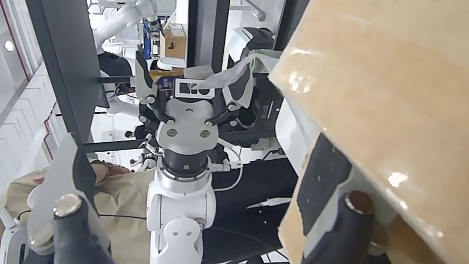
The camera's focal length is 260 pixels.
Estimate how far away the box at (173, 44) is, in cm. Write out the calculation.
True span ~ 20.4 cm
Edges: (173, 24), (173, 58)
Apparent span = 58 - 24 = 34 px
Distance = focal length * true span / apparent span = 260 * 20.4 / 34 = 156.0 cm
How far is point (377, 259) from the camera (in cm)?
7.7
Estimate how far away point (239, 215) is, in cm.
86.6
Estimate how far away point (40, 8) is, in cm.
43.1
